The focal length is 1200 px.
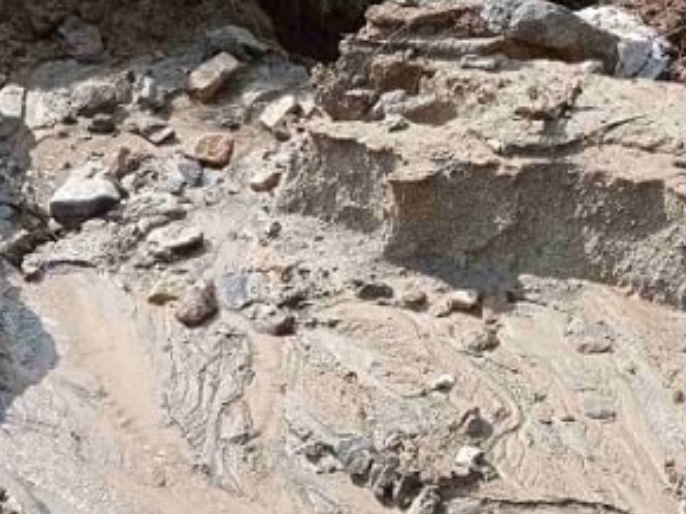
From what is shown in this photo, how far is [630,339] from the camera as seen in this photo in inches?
147

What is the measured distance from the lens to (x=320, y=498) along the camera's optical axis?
3.46 meters

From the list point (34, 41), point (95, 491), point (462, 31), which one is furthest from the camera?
point (34, 41)

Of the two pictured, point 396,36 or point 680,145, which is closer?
point 680,145

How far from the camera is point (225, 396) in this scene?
12.5ft

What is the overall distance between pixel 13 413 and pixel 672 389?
200cm

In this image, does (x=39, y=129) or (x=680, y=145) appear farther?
(x=39, y=129)

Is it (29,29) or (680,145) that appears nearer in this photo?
(680,145)

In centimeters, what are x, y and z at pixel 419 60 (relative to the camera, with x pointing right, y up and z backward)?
(30, 76, -461)

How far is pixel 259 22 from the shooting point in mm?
6022

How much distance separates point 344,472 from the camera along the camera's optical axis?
138 inches

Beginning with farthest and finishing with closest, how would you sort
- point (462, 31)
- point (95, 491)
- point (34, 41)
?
point (34, 41), point (462, 31), point (95, 491)

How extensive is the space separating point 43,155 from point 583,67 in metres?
2.34

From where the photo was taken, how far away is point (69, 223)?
4719 mm

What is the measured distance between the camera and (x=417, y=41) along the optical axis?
4672mm

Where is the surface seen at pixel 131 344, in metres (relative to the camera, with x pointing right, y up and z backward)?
(-0.71, -0.29, -4.06)

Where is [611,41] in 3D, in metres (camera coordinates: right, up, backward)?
(1.08, 0.87, -4.81)

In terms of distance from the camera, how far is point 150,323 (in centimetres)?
414

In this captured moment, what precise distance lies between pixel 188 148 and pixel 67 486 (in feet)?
6.57

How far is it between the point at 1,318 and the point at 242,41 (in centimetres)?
216

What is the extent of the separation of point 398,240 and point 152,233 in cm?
98

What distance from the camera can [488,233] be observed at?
409 centimetres

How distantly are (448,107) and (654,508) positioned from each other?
175cm
